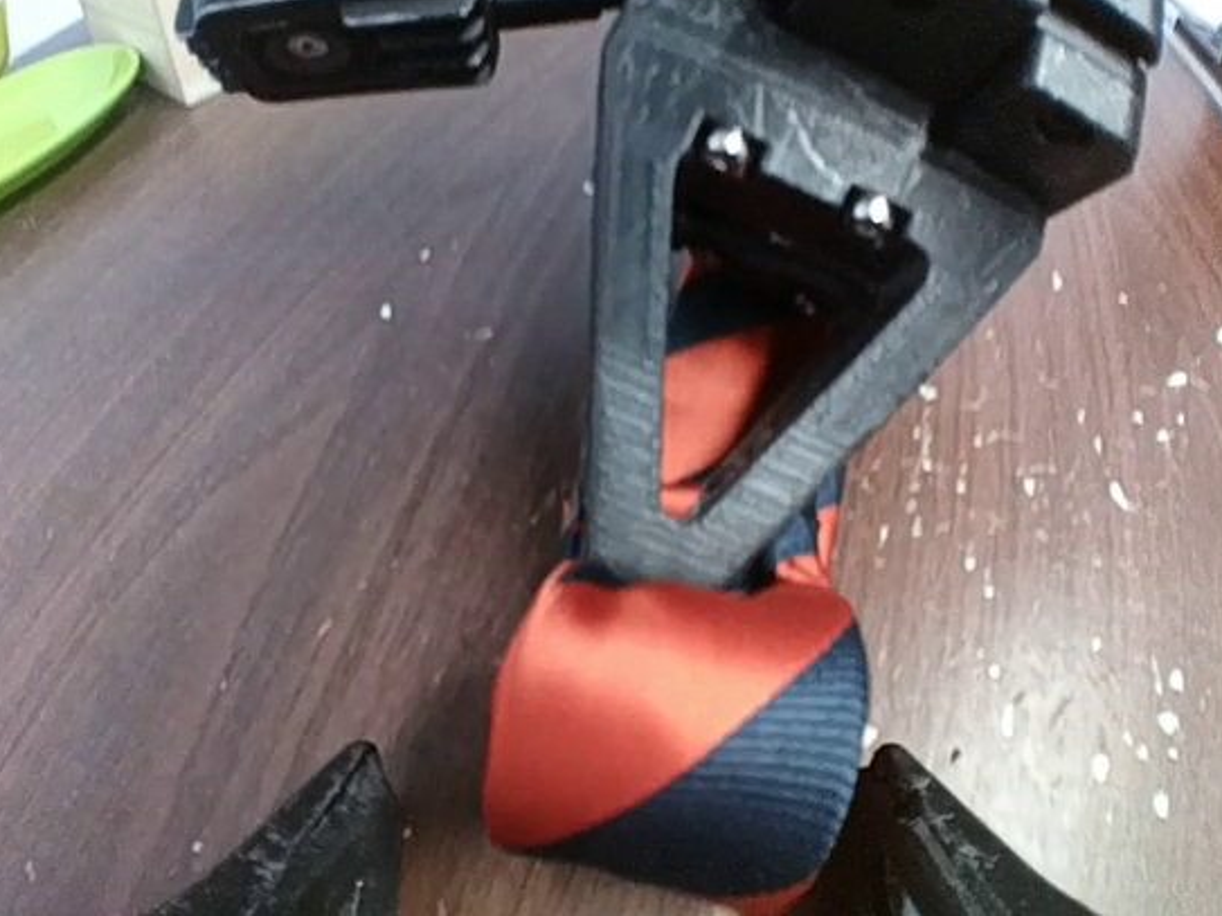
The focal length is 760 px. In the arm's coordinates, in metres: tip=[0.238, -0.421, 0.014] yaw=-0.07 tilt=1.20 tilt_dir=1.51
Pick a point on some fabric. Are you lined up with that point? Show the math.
Fabric: pixel (676, 741)
Spot straight below the gripper: (626, 791)
Error right in the picture: about 0.005 m
Error up in the picture: about -0.005 m (measured in the arm's xy plane; from this camera angle, the point appears above the landing spot)
Picture right, in the arm's axes = (cos(yaw), sin(yaw)) = (cos(-0.07), sin(-0.07)) = (0.998, -0.070)
Picture up, in the arm's axes = (-sin(yaw), cos(yaw)) = (0.070, 0.998)
Move = error right * picture right + error up * picture up = 0.005 * (0.998, -0.070) + (-0.005) * (0.070, 0.998) = (0.005, -0.005) m
New position = tip + move = (0.238, -0.421) + (0.005, -0.005) = (0.243, -0.426) m
Length of the move = sqrt(0.005^2 + (-0.005)^2) = 0.007 m
Lined up (within 0.02 m)? 0.007 < 0.02, so yes
